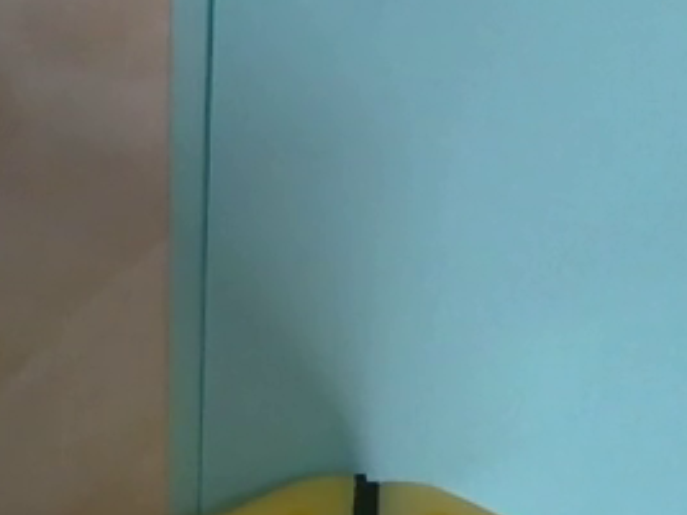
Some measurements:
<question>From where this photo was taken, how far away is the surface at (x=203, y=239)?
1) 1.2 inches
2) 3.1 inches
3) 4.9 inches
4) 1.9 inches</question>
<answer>2)</answer>
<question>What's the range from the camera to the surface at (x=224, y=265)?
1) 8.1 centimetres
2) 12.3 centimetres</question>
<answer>1)</answer>
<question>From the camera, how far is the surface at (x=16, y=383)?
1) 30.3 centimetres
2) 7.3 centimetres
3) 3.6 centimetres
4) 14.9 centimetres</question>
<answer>2)</answer>
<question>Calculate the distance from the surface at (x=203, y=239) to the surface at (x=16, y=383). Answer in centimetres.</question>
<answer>1.7 centimetres</answer>
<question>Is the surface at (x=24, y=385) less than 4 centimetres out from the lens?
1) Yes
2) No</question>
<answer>2)</answer>
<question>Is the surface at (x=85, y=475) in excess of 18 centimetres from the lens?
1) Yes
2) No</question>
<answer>2)</answer>
